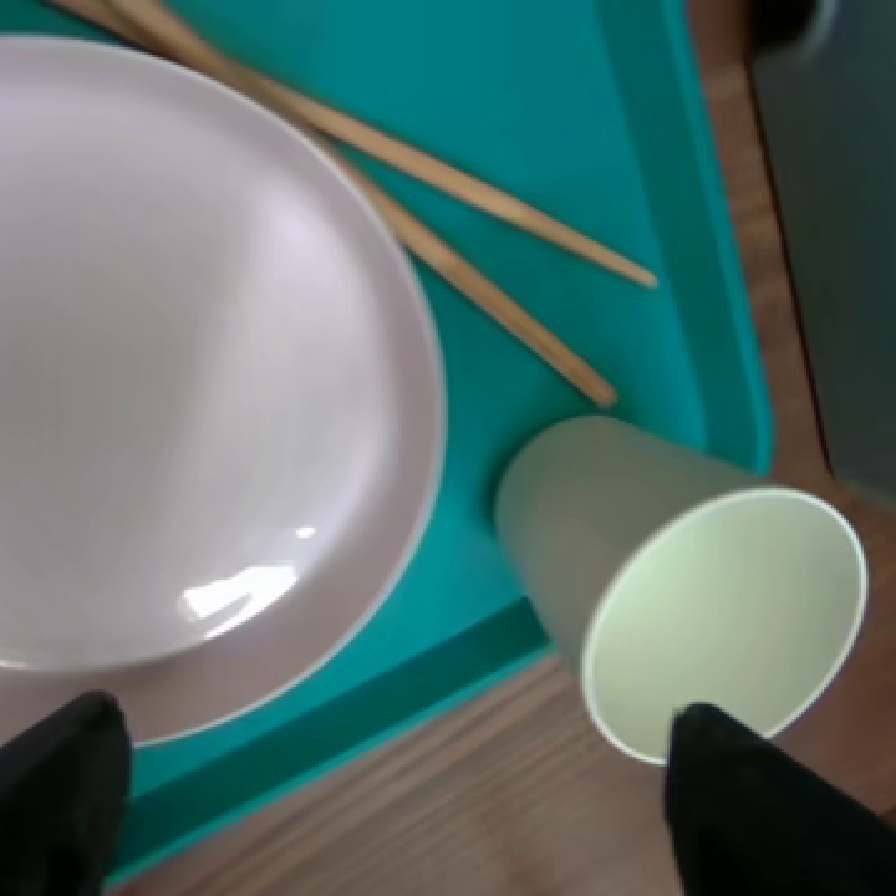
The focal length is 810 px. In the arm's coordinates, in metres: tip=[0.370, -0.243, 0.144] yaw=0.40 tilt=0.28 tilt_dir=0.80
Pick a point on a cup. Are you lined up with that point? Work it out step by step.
Cup: pixel (693, 568)
Spot straight below the gripper: (269, 400)
Error right in the picture ≈ 0.106 m
Error up in the picture ≈ -0.038 m
Picture right, in the arm's axes = (cos(yaw), sin(yaw)) = (cos(0.40), sin(0.40)) = (0.921, 0.389)
Picture up, in the arm's axes = (-sin(yaw), cos(yaw)) = (-0.389, 0.921)
Move = error right * picture right + error up * picture up = 0.106 * (0.921, 0.389) + (-0.038) * (-0.389, 0.921) = (0.112, 0.006) m
Target = tip + move = (0.370, -0.243) + (0.112, 0.006) = (0.482, -0.237) m
Distance to move = sqrt(0.112^2 + 0.006^2) = 0.112 m
Lined up (within 0.02 m)? 0.112 >= 0.02, so no
